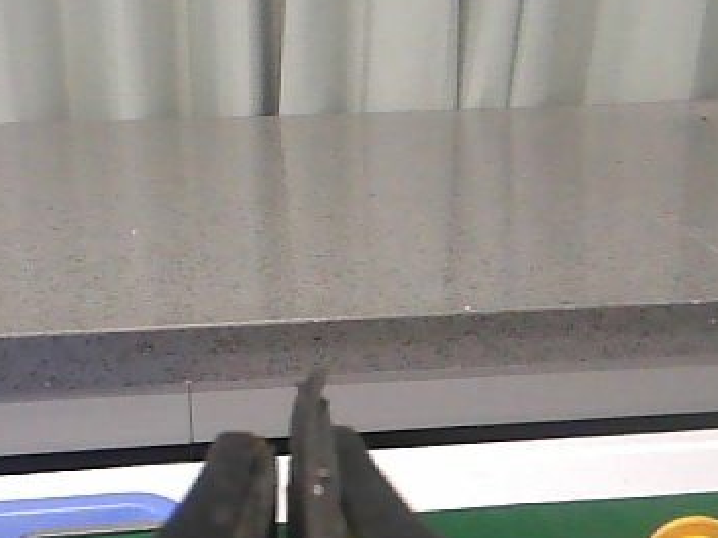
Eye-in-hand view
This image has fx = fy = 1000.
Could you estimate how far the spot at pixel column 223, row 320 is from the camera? It's 61.7 cm away.
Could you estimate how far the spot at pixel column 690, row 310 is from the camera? It's 64.9 cm away.
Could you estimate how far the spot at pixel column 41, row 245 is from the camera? It's 75.8 cm away.
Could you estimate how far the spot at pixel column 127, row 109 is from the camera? It's 118.6 cm away.
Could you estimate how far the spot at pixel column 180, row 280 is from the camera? It's 68.7 cm away.
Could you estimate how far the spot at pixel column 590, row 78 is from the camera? It's 131.9 cm away.
